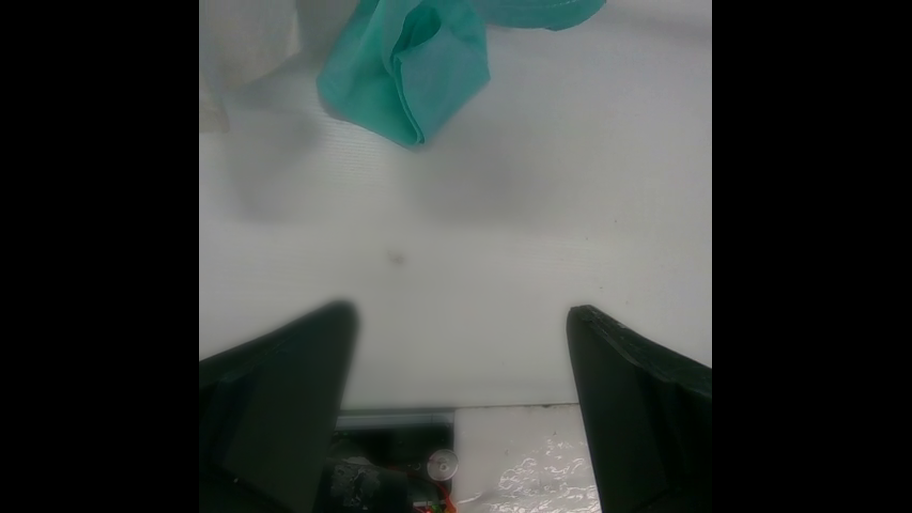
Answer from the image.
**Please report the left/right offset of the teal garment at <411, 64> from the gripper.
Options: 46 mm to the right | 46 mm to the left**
46 mm to the left

